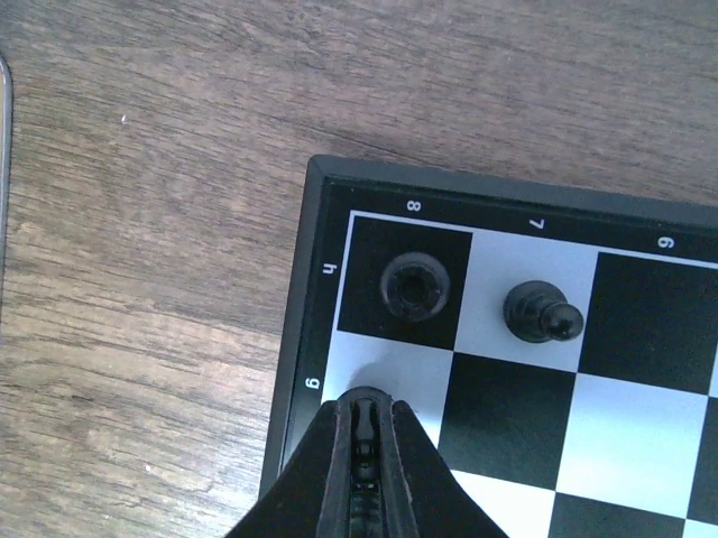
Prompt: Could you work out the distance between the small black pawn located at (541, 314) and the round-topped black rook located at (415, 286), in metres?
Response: 0.030 m

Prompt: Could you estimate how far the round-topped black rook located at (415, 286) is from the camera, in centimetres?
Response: 11.1 cm

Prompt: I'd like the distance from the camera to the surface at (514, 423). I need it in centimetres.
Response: 11.3 cm

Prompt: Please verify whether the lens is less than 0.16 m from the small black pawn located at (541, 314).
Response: yes

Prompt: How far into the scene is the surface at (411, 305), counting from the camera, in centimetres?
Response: 11.1 cm

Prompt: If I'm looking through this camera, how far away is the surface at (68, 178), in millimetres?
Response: 146 mm

